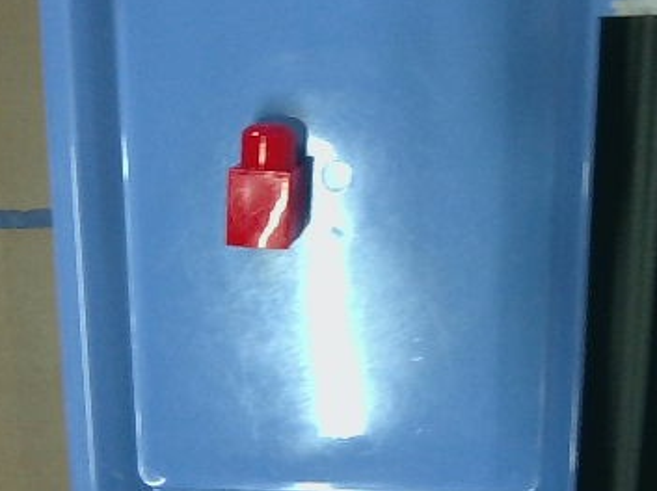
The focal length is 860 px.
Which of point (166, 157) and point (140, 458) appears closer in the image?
point (166, 157)

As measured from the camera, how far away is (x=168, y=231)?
0.43 m

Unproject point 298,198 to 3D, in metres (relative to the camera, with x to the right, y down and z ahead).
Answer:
(-0.013, -0.022, 0.399)

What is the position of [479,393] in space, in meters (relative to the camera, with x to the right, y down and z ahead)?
(0.074, 0.073, 0.425)

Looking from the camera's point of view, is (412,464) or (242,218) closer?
(242,218)

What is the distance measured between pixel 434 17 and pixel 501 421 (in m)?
0.20

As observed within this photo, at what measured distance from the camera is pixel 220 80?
1.352 ft

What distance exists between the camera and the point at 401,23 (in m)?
0.39

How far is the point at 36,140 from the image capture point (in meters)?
0.43

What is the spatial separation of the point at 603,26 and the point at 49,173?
0.30m

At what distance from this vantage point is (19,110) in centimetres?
43.1

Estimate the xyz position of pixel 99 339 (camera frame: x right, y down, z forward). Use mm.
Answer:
(-109, 45, 428)

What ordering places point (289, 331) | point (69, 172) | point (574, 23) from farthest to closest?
point (289, 331)
point (69, 172)
point (574, 23)

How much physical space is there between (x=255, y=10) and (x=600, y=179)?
8.84 inches

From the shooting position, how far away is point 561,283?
15.88 inches

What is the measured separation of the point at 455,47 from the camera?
39.1 cm

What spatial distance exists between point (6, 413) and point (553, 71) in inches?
12.86

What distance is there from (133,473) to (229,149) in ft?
0.57

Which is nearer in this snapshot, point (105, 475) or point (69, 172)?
point (69, 172)

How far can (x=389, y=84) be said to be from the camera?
1.313ft

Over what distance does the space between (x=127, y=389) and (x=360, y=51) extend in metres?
0.20

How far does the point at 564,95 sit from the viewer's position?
38.6 centimetres

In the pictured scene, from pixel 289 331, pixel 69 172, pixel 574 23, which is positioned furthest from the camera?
pixel 289 331
